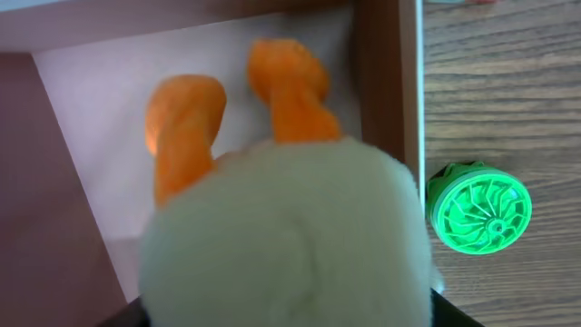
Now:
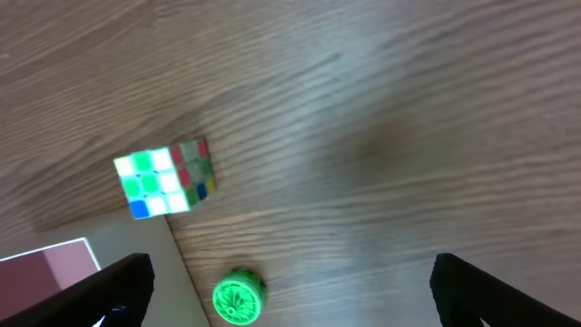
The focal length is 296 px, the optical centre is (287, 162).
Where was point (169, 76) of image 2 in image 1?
out of view
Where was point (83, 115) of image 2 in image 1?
out of view
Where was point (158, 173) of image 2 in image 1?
out of view
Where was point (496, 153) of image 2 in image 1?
out of view
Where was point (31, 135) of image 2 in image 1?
out of view
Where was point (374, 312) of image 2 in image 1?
out of view
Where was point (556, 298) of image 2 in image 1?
out of view
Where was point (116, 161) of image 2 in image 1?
out of view
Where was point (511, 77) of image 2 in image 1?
out of view
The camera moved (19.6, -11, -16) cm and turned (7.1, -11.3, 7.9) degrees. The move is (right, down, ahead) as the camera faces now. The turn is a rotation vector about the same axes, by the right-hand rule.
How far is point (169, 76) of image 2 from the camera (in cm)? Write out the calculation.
Match in image 1: out of view, so can't triangulate
Estimated depth ≈ 28.3 cm
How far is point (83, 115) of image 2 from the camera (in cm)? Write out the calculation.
Match in image 1: out of view, so can't triangulate
Estimated depth ≈ 31.4 cm
